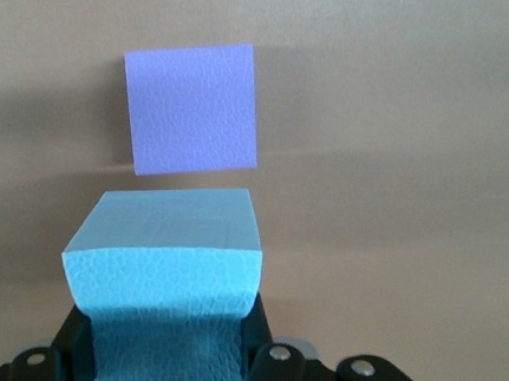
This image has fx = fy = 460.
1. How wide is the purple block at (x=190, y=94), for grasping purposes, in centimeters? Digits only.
5.8
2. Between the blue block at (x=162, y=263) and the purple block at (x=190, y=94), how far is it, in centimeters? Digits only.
10.0
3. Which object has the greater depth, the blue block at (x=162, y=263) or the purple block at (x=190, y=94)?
purple block
